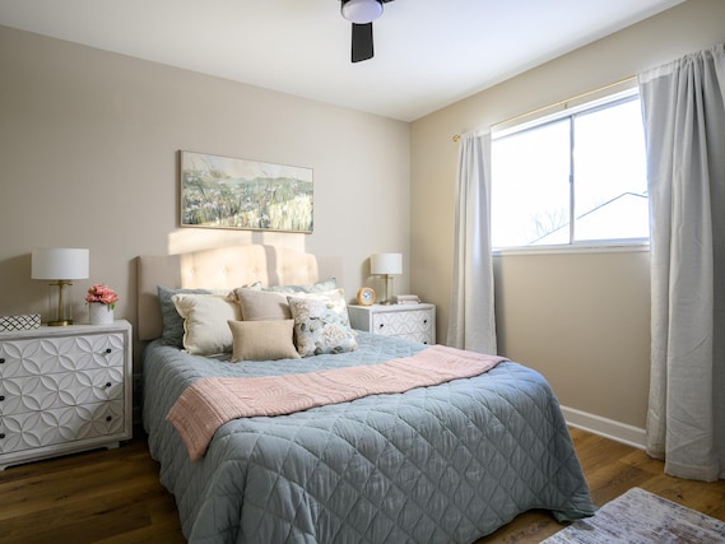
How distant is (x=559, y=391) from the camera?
311cm

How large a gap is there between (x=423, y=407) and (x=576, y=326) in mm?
1883

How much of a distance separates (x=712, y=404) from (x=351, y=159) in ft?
10.1

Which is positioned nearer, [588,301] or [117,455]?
[117,455]

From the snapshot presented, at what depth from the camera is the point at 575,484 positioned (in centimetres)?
191

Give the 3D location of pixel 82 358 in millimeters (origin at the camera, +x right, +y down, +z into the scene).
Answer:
(-1617, 500, 2396)

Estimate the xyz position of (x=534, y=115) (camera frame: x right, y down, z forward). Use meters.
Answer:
(1.26, -1.16, 3.20)

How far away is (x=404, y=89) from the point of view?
358 centimetres

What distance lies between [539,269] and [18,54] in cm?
376

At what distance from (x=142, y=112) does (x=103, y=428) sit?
83.2 inches

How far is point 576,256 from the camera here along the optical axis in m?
2.99

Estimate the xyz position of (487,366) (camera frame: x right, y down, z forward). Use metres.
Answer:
(0.61, 0.46, 2.10)

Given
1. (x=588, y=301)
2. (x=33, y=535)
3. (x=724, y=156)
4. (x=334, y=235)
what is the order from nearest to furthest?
(x=33, y=535) → (x=724, y=156) → (x=588, y=301) → (x=334, y=235)

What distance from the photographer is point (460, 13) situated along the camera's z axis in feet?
8.25

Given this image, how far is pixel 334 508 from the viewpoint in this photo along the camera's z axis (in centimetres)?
128

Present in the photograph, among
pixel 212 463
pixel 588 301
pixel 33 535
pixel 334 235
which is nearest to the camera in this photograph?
pixel 212 463

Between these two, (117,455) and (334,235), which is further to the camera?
(334,235)

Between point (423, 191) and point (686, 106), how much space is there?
2.16 meters

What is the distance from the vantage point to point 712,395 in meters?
2.31

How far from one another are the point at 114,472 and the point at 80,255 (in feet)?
4.08

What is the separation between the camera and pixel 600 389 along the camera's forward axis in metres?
2.88

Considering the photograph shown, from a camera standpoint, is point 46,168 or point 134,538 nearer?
point 134,538

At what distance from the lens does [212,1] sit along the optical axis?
234 centimetres
